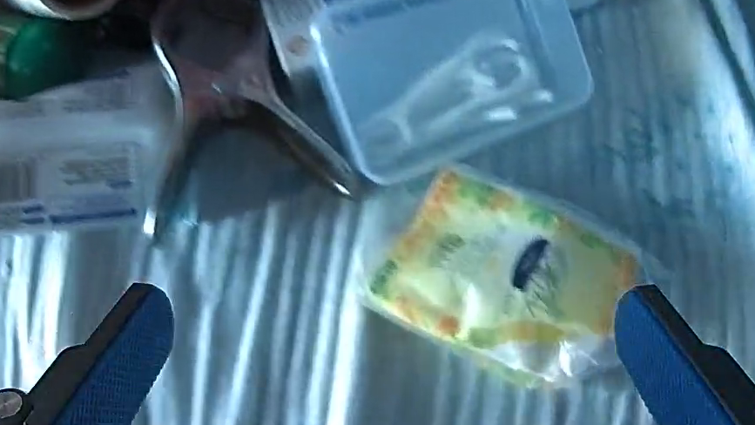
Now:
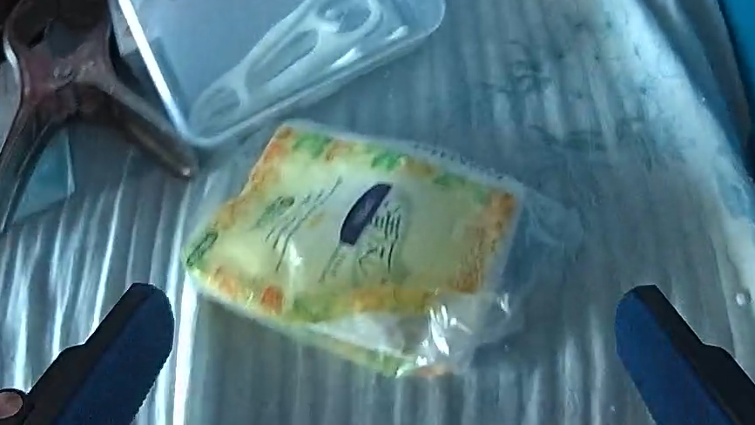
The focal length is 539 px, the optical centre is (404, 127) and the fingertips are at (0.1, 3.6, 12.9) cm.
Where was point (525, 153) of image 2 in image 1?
[636, 214]
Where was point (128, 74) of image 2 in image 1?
[289, 92]
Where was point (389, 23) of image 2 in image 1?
[534, 83]
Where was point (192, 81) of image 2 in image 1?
[356, 111]
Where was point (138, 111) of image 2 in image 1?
[299, 129]
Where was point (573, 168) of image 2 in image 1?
[670, 231]
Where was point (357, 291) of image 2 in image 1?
[517, 326]
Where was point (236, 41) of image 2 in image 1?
[398, 78]
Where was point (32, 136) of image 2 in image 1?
[190, 139]
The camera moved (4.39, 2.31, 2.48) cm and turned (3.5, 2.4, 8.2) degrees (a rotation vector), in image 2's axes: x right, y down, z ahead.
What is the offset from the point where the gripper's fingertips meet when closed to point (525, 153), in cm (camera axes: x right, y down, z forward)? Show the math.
Same point in image 1: (636, 214)
Lens distortion: too large to triangulate
Estimated depth ≈ 15.0 cm
Right of the camera = (x − centre x) × depth / focal length = (525 − 404) × 15.0 / 539 = 3.4 cm
Down from the camera = (y − centre y) × depth / focal length = (153 − 127) × 15.0 / 539 = 0.7 cm
From the fingertips = (right, down, depth) − fingertips = (3.4, 0.7, 15.0) − (0.1, 3.6, 12.9) = (3.3, -2.9, 2.1) cm
Between the fingers? no
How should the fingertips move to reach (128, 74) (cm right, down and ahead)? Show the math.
Same point in image 1: (289, 92)
Lens distortion: too large to triangulate
Estimated depth ≈ 17.3 cm
Right of the camera ≈ -9.8 cm
Down from the camera ≈ -1.9 cm
From the fingertips = (right, down, depth) − fingertips = (-9.8, -1.9, 17.3) − (0.1, 3.6, 12.9) = (-9.9, -5.5, 4.4) cm
Between the fingers? no
